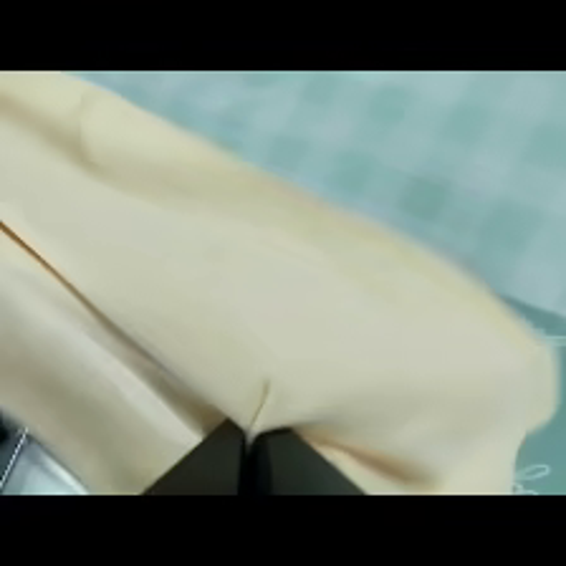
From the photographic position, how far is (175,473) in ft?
0.461

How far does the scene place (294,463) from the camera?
0.489ft

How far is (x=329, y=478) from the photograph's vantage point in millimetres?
138
